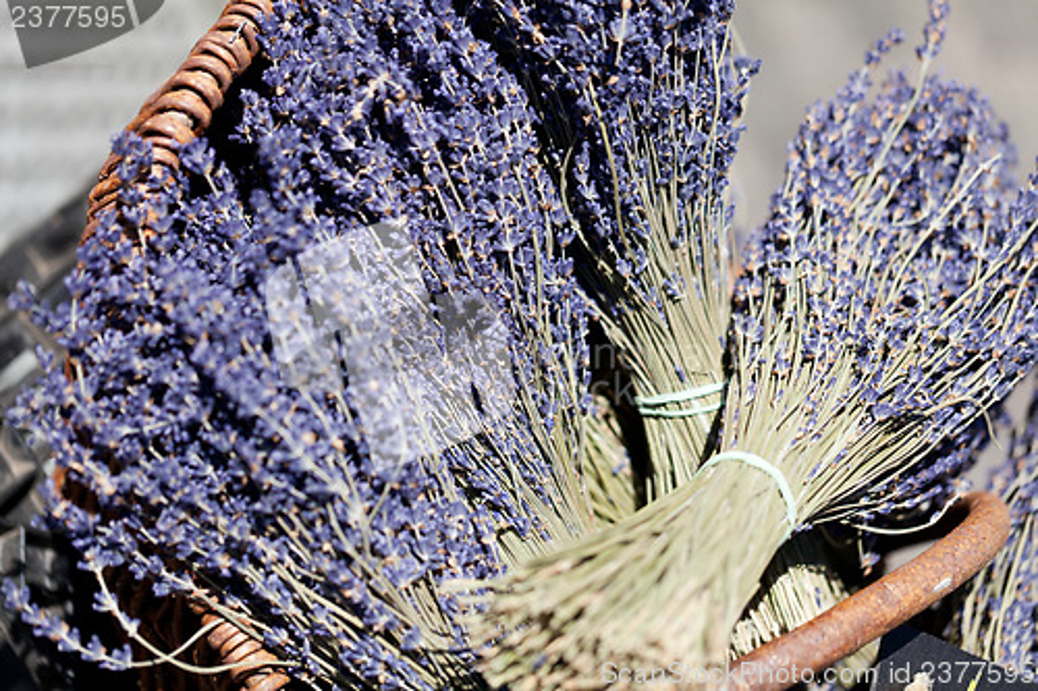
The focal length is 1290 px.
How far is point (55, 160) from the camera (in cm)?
77.5
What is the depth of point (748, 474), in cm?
55.4
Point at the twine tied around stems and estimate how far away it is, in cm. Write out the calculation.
Location: (767, 472)
Endpoints: (725, 451), (798, 519)
Size in the image = sqrt((798 - 725)**2 + (519 - 451)**2) = 100 px
Actual size ~ 4.3 cm
Depth = focal length * actual size / size in the image = 1290 * 4.3 / 100 = 55.5 cm
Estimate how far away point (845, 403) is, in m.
0.579
